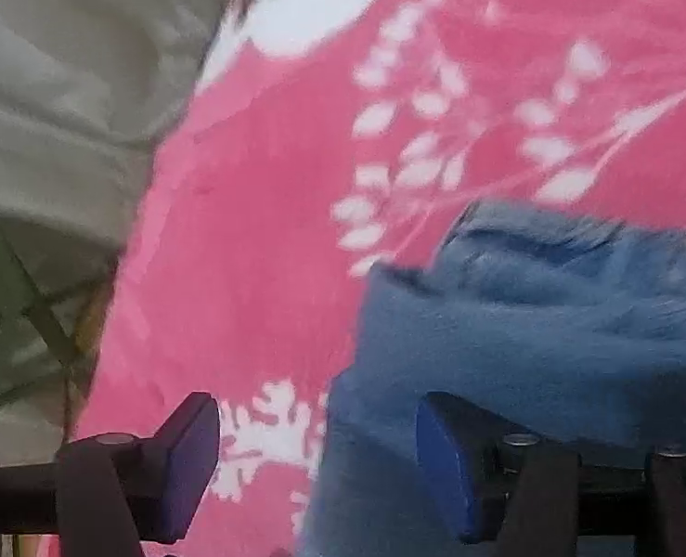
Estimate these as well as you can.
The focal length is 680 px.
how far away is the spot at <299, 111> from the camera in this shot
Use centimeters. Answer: Around 34.7 centimeters
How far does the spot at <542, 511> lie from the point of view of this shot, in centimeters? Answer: Around 7.5 centimeters
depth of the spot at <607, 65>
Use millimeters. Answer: Around 248 millimeters
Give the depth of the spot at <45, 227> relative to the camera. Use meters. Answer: Around 1.153 meters
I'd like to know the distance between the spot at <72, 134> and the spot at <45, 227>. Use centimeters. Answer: Around 17.6 centimeters
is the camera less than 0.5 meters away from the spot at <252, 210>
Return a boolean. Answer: True
